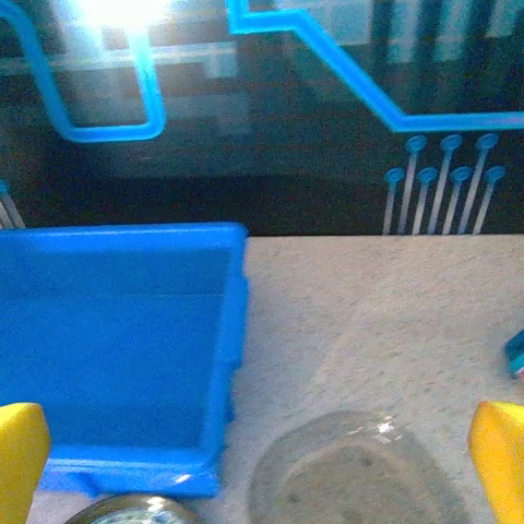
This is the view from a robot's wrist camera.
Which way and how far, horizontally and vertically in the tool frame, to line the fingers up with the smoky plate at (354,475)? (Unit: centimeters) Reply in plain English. The in-plane displacement from the gripper axis to the smoky plate at (354,475) amounts to 7.9 cm to the right and 22.3 cm down.
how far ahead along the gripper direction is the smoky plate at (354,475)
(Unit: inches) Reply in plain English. Along where the gripper points, the separation between its tips and the smoky plate at (354,475) is 6.3 in.
